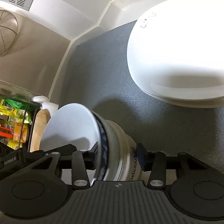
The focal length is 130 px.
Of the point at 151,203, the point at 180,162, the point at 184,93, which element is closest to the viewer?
the point at 151,203

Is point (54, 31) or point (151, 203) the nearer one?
point (151, 203)

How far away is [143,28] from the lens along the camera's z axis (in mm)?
185

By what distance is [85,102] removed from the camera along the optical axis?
0.30 metres

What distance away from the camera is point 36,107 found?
1.921 feet

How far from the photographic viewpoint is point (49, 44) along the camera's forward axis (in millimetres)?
346

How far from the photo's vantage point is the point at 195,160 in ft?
0.23

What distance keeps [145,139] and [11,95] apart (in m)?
0.66

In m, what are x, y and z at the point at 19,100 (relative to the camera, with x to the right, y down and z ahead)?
(-0.456, -0.057, 0.511)

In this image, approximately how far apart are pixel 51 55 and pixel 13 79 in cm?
14.6

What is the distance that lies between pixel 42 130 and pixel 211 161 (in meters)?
0.52

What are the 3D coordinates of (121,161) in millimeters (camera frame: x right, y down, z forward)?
(9, 47, 115)

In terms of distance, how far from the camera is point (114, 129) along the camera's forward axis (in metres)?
0.13

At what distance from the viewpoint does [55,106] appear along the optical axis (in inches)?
17.10

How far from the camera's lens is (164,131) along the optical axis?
156mm

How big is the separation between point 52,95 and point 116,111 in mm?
252

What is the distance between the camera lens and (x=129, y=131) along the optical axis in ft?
0.64

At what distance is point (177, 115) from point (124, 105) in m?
0.09

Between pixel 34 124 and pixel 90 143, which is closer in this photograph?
pixel 90 143

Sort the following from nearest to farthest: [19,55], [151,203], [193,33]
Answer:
[151,203], [193,33], [19,55]

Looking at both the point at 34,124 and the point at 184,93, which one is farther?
the point at 34,124

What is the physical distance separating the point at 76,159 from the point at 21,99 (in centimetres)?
62.5

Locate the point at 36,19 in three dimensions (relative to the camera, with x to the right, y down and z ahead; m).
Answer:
(-0.252, -0.299, 0.279)
